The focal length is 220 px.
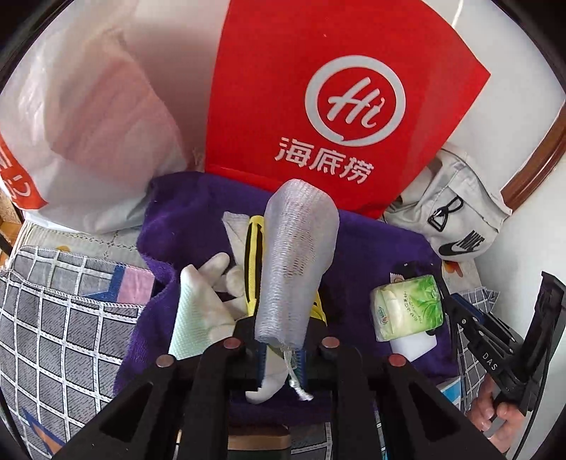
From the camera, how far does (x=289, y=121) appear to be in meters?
0.155

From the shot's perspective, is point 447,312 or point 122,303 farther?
point 447,312

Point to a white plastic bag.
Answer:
(88,124)

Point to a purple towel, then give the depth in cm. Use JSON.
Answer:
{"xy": [371, 244], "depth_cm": 26.2}

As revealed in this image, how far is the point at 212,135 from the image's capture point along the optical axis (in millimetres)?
168

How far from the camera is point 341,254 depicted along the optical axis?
24.6cm

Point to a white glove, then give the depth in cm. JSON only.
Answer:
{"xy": [202, 308], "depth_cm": 12.8}

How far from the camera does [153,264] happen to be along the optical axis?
0.140 meters

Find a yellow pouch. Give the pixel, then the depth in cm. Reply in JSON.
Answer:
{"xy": [255, 244], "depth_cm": 16.9}

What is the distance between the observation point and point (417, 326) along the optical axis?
0.564 ft

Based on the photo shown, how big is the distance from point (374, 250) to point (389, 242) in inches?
1.06

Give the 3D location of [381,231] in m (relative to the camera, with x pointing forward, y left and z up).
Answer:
(0.257, -0.130, 0.018)

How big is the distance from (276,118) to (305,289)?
139 mm

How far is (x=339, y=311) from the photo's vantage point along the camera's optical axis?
0.691ft

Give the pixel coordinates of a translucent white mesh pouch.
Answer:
[297,255]

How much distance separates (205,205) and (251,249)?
70 mm

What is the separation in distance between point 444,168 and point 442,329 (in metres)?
0.209

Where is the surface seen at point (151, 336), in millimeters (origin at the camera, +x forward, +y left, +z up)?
(120, 86, -61)

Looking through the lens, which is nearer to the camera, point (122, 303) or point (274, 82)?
point (274, 82)

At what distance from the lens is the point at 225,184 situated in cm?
20.6

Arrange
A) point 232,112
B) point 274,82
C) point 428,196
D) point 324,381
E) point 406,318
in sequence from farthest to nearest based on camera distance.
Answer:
point 428,196 → point 406,318 → point 232,112 → point 274,82 → point 324,381

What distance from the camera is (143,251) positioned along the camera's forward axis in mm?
144
